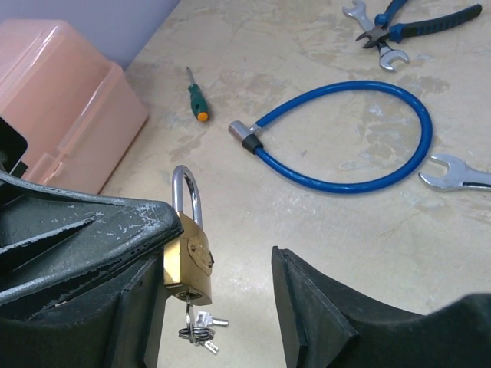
**Question:** Moving the padlock at x=188, y=257 so it sits at the silver wrench at x=485, y=180: farther from the camera, or closer to the camera?
**Answer:** farther

**Question:** Does the padlock at x=188, y=257 appear to the right of the jaws?
**Answer:** no

**Question:** Gripper needs to line up with the silver wrench at x=485, y=180. Right or left?
**Answer:** right

**Question:** vertically in the picture, does the silver wrench at x=485, y=180 go down or up to reach the padlock at x=188, y=257?
**Answer:** down

